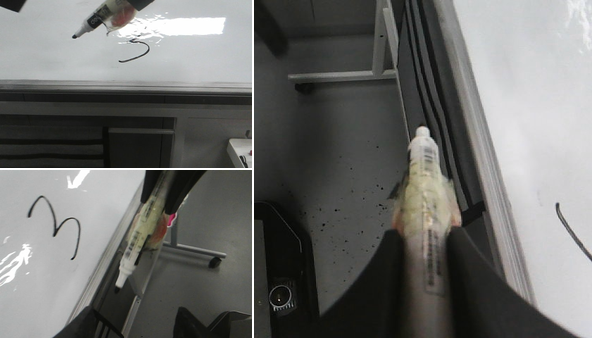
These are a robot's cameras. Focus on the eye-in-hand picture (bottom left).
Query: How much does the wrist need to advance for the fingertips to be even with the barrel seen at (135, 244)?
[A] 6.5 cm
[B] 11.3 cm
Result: A
